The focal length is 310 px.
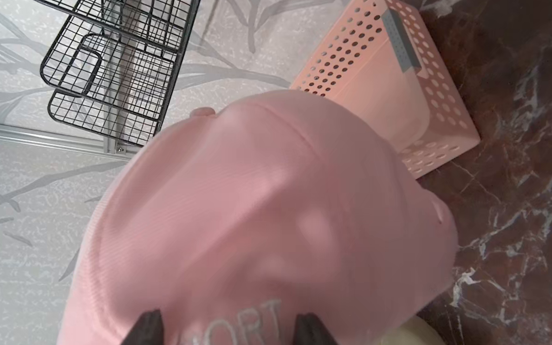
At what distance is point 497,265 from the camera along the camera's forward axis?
32.0cm

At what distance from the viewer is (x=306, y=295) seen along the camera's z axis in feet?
0.30

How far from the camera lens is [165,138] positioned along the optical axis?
0.353 feet

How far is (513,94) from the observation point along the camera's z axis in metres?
0.32

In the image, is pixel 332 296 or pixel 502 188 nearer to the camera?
pixel 332 296

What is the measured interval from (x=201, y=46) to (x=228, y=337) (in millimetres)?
579

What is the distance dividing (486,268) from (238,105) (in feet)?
1.02

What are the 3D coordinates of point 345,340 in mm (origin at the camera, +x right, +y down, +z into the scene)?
(19, 46, 101)

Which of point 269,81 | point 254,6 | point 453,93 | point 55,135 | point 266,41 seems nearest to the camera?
point 453,93

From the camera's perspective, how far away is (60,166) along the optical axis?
0.78m

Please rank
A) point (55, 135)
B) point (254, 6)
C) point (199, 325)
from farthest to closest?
point (55, 135) → point (254, 6) → point (199, 325)

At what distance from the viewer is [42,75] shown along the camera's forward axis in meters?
0.32

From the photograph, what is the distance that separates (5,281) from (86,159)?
0.33m

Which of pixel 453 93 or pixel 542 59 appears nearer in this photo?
pixel 542 59

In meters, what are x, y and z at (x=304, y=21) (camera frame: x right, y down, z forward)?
(0.048, -0.251, 0.553)

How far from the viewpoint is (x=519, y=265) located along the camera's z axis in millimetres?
306

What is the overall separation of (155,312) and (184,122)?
0.06 m

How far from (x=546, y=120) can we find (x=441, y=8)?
171mm

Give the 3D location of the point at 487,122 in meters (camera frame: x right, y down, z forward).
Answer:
(0.199, -0.047, 0.337)

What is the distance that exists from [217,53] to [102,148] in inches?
18.94

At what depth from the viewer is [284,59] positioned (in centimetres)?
62.9

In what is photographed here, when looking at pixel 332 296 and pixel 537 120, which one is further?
pixel 537 120

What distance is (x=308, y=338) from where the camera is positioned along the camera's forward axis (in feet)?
0.28
